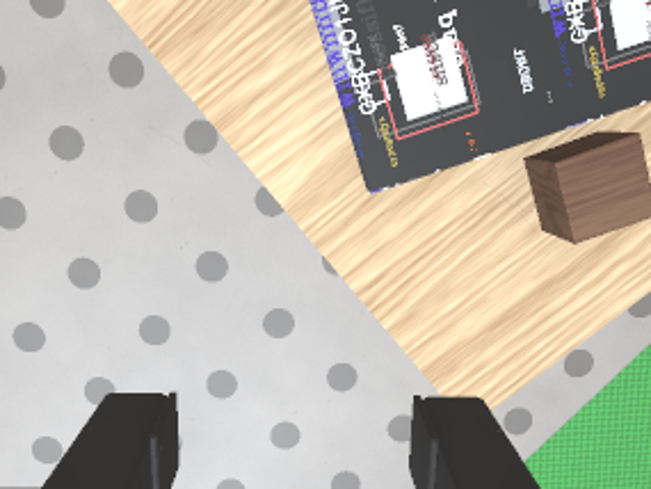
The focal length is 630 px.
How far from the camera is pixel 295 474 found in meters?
0.32

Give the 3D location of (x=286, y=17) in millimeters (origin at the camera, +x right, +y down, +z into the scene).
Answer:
(-17, -97, 277)

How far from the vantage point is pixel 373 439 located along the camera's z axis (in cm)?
31.8

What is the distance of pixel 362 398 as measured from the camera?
313 millimetres

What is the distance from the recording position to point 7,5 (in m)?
0.27

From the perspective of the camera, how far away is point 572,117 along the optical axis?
0.905 ft

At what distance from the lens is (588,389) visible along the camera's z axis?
12.62 inches

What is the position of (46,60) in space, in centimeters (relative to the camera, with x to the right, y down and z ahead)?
(-12.0, -7.8, 27.4)

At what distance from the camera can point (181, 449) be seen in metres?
0.31

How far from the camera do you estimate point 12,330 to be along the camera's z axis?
0.29m
